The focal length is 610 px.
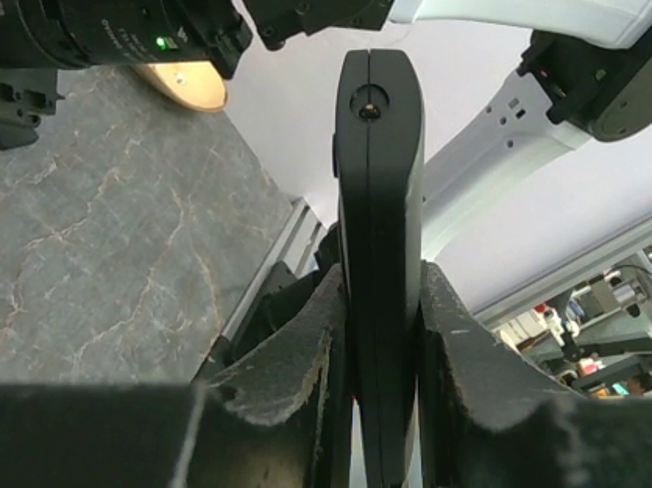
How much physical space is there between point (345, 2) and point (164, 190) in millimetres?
366

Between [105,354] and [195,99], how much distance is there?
364 millimetres

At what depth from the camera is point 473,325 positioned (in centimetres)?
9.9

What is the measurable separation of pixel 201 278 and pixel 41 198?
15.8 centimetres

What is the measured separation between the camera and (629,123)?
39.7 cm

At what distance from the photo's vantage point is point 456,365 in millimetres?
82

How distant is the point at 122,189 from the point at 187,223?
0.254 ft

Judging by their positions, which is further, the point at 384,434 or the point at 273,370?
the point at 384,434

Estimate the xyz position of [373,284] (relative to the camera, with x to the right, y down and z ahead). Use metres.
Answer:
(0.008, 0.006, 0.100)

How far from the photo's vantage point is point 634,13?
0.327 metres

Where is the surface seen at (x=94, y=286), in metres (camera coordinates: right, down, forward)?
(-0.153, 0.027, 0.428)

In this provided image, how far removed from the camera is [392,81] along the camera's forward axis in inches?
3.66

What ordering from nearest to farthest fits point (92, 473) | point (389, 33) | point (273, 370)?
point (92, 473), point (273, 370), point (389, 33)

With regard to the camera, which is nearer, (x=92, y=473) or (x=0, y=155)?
(x=92, y=473)

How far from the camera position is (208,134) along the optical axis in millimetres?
714

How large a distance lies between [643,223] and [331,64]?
0.491 meters

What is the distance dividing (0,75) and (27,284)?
13.6 cm

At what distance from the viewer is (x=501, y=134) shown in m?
0.430

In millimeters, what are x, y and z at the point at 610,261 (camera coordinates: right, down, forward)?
(411, 26, 847)

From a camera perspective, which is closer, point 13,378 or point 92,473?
point 92,473

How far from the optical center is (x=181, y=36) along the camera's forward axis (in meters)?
0.246

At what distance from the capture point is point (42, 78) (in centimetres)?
31.7

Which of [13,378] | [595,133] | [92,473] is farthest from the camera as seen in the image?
[595,133]
